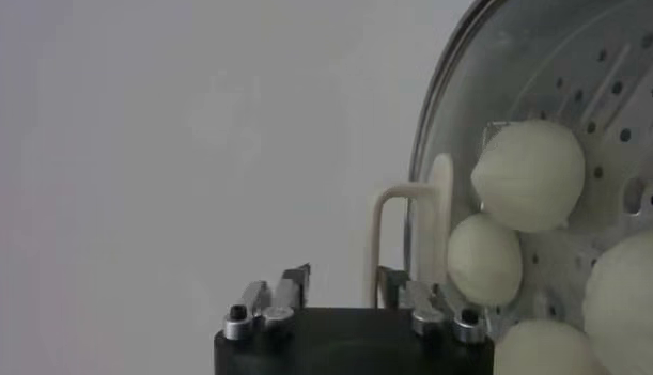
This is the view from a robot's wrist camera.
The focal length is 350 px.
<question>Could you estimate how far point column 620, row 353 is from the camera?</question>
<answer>5.5 inches.</answer>
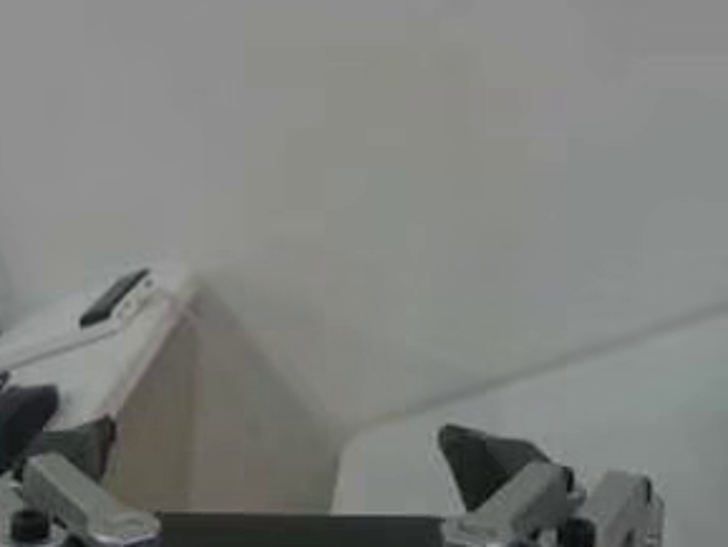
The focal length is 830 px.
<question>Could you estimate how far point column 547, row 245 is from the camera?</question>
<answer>27.7 inches.</answer>
